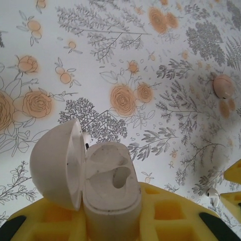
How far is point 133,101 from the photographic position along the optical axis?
0.258 metres

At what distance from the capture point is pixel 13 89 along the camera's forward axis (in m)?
0.171

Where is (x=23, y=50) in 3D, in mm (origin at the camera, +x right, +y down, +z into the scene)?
(-94, -69, 184)

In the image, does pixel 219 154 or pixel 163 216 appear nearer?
pixel 163 216

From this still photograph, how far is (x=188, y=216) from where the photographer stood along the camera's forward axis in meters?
0.062

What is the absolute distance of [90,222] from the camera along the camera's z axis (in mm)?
61

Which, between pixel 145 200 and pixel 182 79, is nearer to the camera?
pixel 145 200

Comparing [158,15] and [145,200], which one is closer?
[145,200]

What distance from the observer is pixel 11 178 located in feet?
0.514

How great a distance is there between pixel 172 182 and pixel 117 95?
0.142 metres

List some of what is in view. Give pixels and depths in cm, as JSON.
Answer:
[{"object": "lid", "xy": [54, 163], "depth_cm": 5.9}, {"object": "little white case", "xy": [109, 186], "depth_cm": 6.9}]

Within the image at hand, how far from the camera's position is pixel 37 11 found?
0.655ft

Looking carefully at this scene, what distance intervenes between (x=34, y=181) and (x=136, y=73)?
233 mm

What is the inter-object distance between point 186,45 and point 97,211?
37.4 cm

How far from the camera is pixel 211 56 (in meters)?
0.420

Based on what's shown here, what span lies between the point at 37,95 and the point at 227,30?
1.683ft

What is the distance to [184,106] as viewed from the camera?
32.5cm

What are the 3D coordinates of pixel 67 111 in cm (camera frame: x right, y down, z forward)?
(-5.5, -1.0, 19.9)
